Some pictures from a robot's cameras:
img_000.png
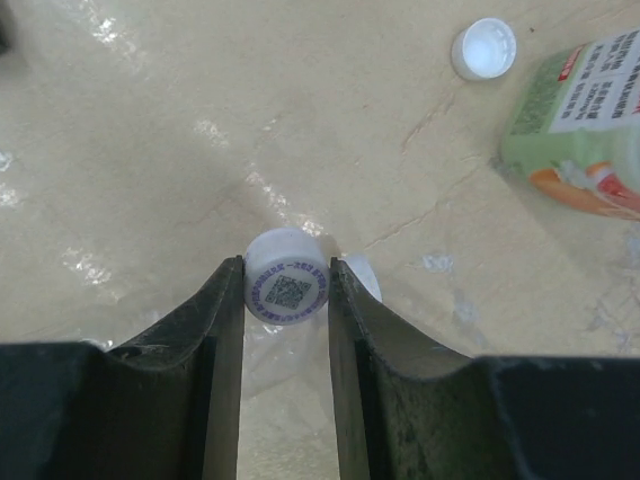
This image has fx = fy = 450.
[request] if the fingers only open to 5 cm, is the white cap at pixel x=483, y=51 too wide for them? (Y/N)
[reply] N
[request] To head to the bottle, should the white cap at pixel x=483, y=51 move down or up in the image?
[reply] down
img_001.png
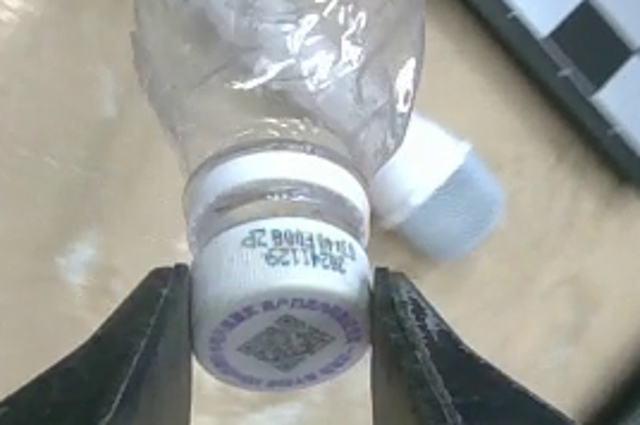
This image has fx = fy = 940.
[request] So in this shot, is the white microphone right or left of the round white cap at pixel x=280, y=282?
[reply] right
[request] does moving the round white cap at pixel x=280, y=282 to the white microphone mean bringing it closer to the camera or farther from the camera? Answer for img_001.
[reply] farther
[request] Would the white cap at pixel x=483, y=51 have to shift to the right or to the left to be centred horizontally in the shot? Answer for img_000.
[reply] left
